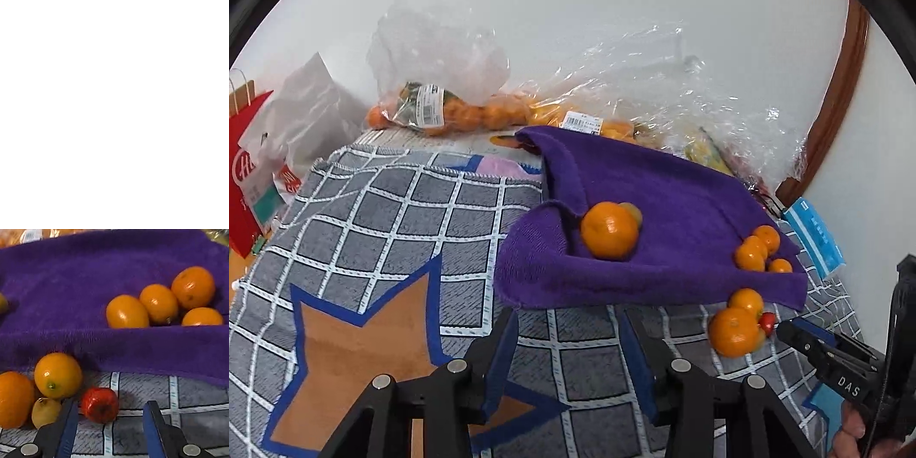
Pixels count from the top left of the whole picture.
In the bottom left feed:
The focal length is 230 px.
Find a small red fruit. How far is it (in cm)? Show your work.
Location: (100, 404)
Edge pixels: (99, 387), (99, 423)
Size in pixels = 423 − 387 = 36 px
Physical size ≈ 2.3 cm
Distance = focal length × physical size ÷ size in pixels = 230 × 2.3 ÷ 36 = 14.7 cm
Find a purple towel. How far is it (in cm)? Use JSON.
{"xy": [68, 273], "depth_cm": 27.9}
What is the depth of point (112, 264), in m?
0.282
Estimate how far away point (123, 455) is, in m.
0.129
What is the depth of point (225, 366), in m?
0.145
